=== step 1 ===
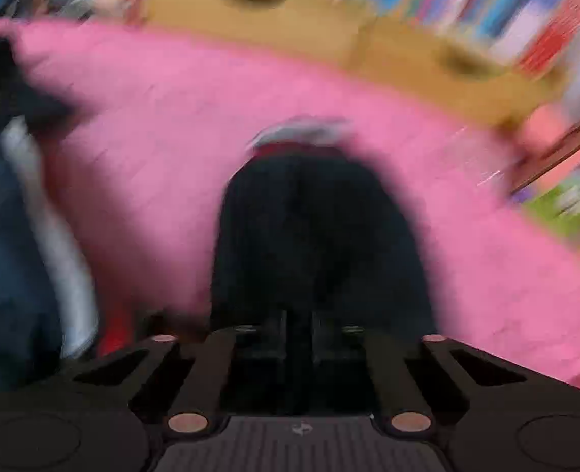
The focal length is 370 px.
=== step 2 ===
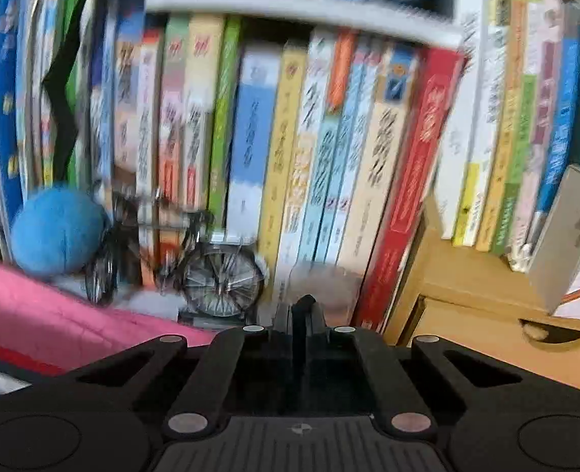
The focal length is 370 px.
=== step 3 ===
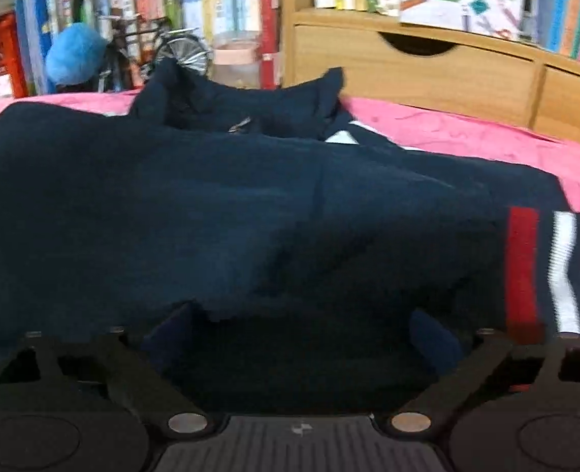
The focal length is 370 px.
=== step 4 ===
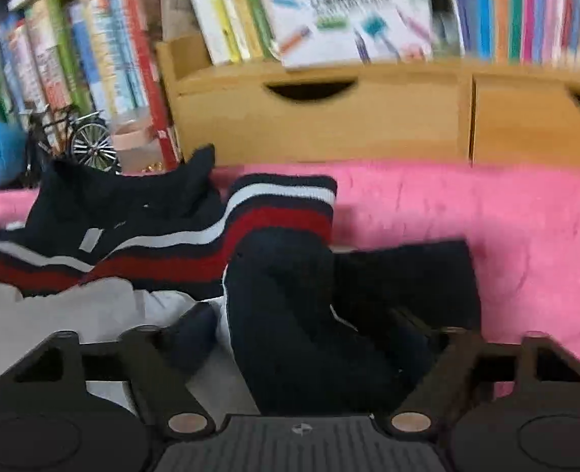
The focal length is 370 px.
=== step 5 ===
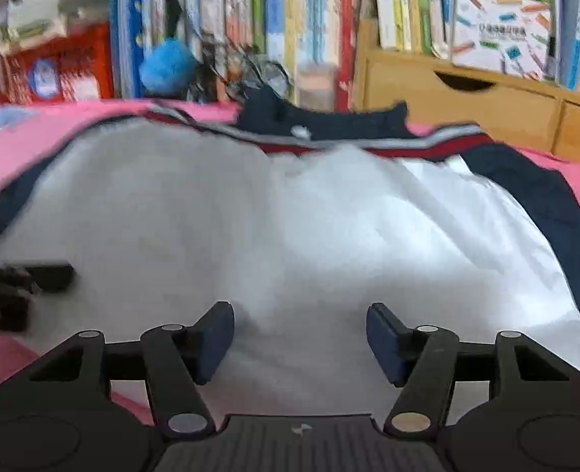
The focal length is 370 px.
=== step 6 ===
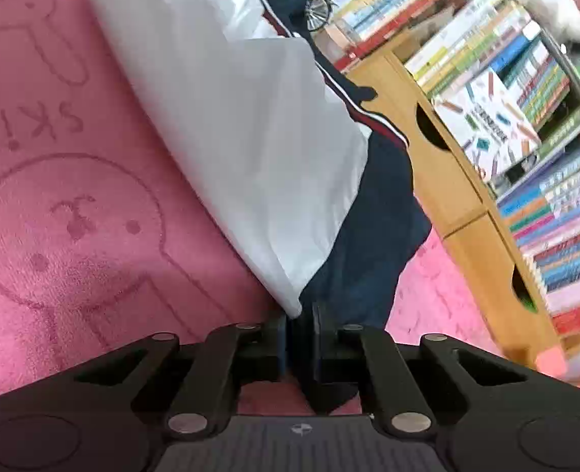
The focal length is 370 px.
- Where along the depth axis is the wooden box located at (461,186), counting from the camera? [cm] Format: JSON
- {"value_cm": 43.7}
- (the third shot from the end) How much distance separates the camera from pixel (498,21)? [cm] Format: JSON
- {"value_cm": 22.9}
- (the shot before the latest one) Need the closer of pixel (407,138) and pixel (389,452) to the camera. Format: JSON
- {"value": "pixel (389,452)"}
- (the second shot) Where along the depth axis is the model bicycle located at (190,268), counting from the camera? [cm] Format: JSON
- {"value_cm": 29.0}
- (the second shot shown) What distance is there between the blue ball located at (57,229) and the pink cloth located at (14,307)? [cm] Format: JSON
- {"value_cm": 8.7}
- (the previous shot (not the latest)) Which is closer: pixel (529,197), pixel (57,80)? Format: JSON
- {"value": "pixel (529,197)"}
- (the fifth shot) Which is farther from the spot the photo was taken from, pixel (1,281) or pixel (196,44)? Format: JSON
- {"value": "pixel (196,44)"}
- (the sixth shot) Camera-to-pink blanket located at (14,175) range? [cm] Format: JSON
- {"value_cm": 10.1}
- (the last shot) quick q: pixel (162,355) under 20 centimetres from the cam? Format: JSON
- {"value": true}
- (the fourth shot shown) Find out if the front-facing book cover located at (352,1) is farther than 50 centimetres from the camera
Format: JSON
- {"value": false}
